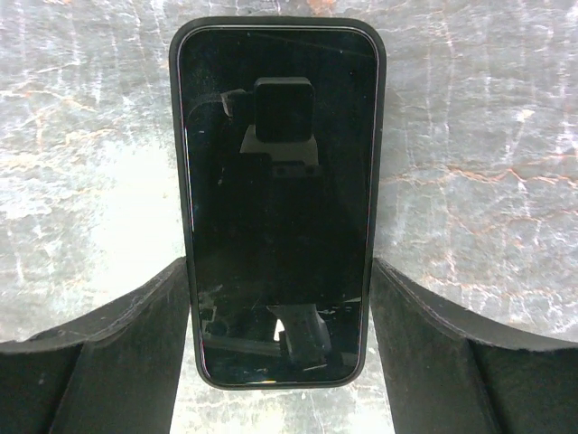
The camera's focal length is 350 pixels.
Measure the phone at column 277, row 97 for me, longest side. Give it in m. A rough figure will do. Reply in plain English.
At full length, the phone at column 277, row 97 measures close to 0.15 m.
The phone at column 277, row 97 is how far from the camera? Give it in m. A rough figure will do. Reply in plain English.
The distance from the camera to the phone at column 277, row 97 comes out to 0.12 m.
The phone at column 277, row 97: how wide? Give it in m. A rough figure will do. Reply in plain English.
Edge to edge, the phone at column 277, row 97 spans 0.07 m.
